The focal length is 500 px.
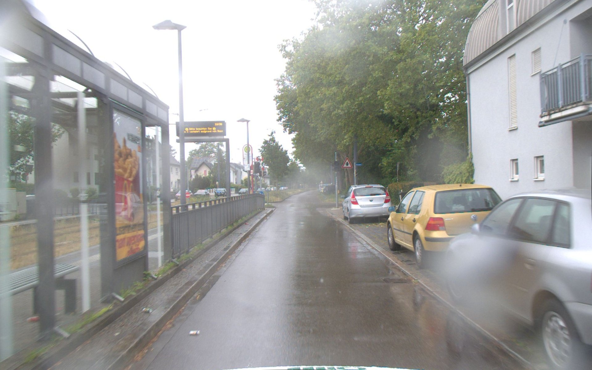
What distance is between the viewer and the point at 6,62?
4.09 m

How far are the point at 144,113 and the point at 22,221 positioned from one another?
10.9 ft

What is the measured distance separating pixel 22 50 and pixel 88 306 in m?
2.48

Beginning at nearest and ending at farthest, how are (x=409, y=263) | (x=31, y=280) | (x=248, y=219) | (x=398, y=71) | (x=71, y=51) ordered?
(x=31, y=280) → (x=71, y=51) → (x=409, y=263) → (x=248, y=219) → (x=398, y=71)

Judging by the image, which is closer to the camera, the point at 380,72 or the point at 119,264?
the point at 119,264

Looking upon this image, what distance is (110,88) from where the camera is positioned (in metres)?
5.64

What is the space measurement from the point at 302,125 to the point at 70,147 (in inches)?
999

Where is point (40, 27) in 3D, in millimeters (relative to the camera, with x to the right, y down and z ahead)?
(-2124, -1205, 4069)

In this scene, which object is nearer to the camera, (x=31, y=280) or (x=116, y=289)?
(x=31, y=280)

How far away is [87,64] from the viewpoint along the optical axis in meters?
4.95

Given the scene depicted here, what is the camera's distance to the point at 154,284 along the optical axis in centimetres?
698

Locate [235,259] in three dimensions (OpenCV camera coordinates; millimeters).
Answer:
(-1396, 1581, 10627)

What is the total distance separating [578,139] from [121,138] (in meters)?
11.3

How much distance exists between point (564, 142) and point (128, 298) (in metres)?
11.7

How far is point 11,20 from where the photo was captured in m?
3.66

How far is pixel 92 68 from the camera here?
509 centimetres

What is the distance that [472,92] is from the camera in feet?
64.4

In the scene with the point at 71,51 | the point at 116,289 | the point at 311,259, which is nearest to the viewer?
the point at 71,51

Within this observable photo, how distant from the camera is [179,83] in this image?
33.6 feet

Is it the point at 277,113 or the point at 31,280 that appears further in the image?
the point at 277,113

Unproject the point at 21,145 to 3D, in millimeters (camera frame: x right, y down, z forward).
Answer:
(-2109, -258, 3757)

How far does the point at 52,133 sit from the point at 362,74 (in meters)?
24.6

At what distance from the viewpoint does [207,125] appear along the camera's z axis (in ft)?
54.2
